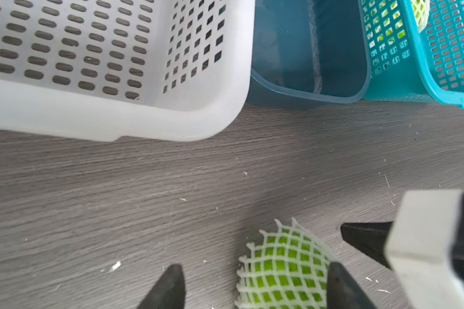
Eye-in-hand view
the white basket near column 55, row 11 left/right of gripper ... Left
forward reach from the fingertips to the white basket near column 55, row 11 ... 16 cm
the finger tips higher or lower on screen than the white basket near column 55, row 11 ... Lower
